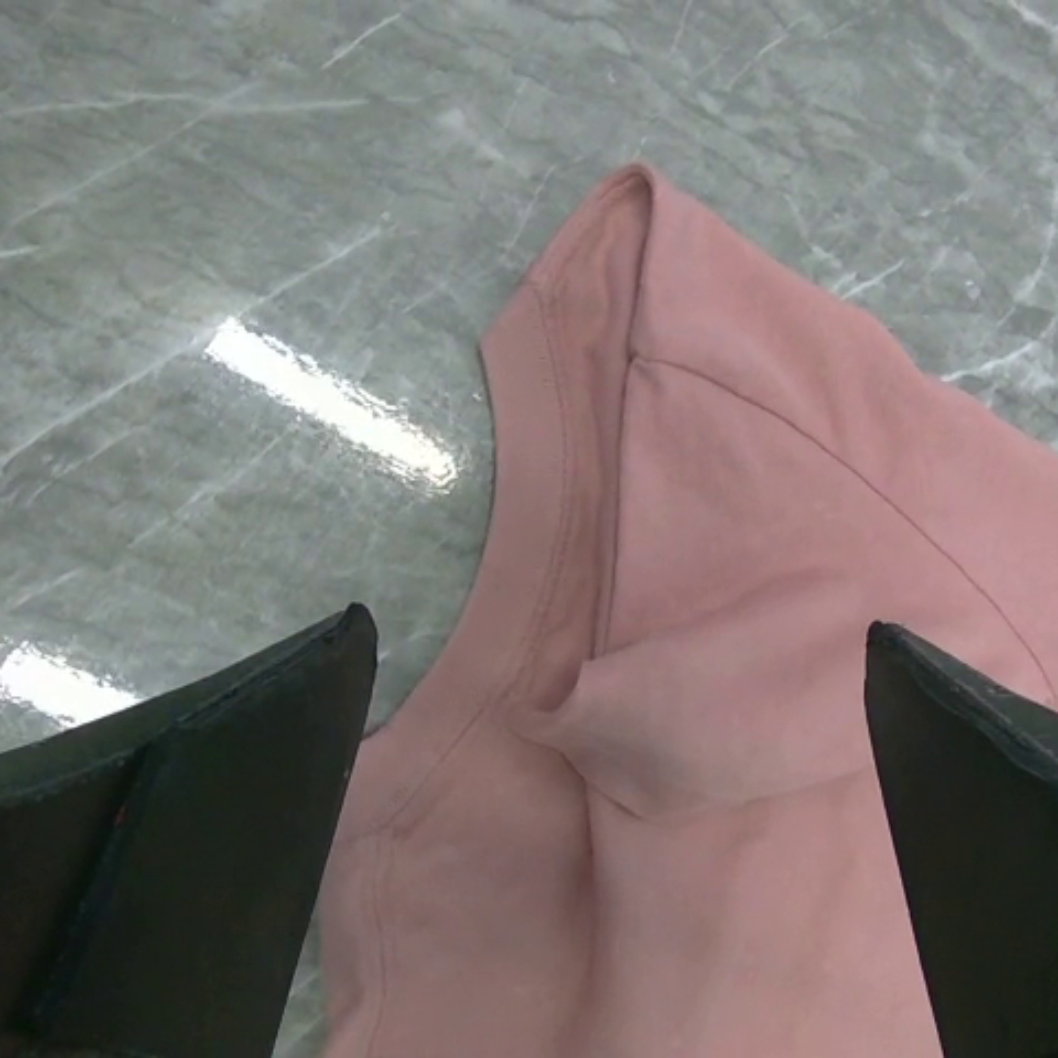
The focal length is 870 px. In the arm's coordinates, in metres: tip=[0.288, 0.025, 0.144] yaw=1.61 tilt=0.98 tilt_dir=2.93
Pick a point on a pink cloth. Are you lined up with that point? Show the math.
Pink cloth: pixel (613, 847)
Going straight down, the gripper lands at: (488, 608)
Error right in the image ≈ 0.044 m
Error up in the image ≈ -0.079 m
Image right, in the arm's axes = (cos(yaw), sin(yaw)) = (cos(1.61), sin(1.61)) = (-0.039, 0.999)
Image up, in the arm's axes = (-sin(yaw), cos(yaw)) = (-0.999, -0.039)
Move = error right · image right + error up · image up = 0.044 · (-0.039, 0.999) + (-0.079) · (-0.999, -0.039) = (0.077, 0.047) m
Target = tip + move = (0.288, 0.025) + (0.077, 0.047) = (0.365, 0.072) m
Length of the move = √(0.077² + 0.047²) = 0.090 m
Lined up (within 0.02 m)? 0.090 ≥ 0.02, so no
